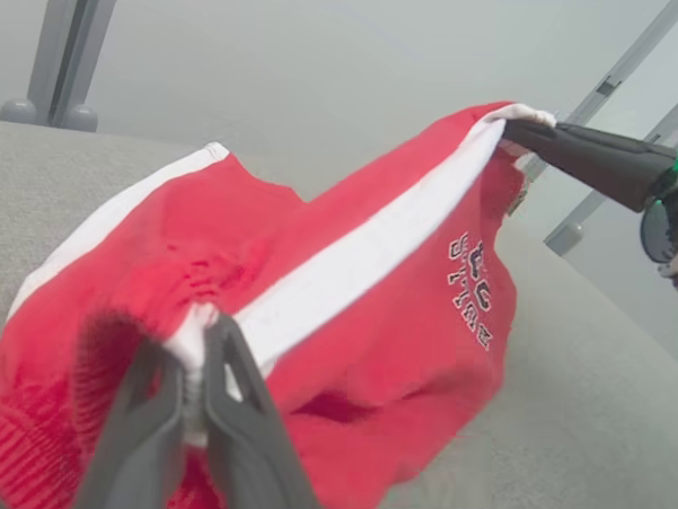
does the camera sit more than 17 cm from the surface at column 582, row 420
Yes
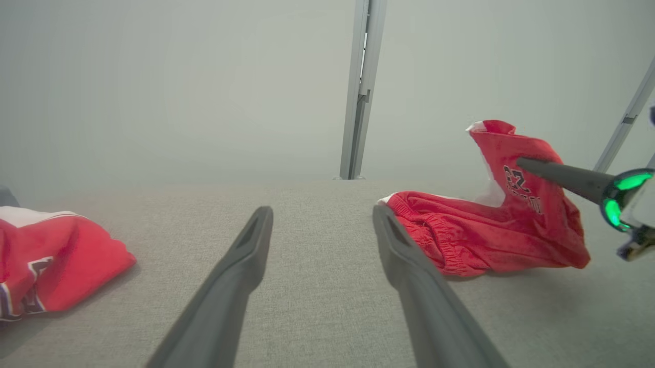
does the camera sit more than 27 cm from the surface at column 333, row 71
Yes
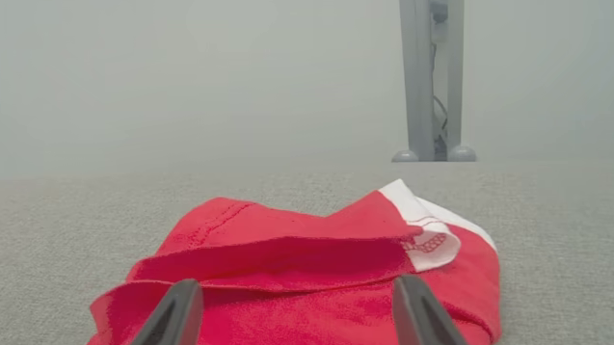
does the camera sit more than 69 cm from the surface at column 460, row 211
No
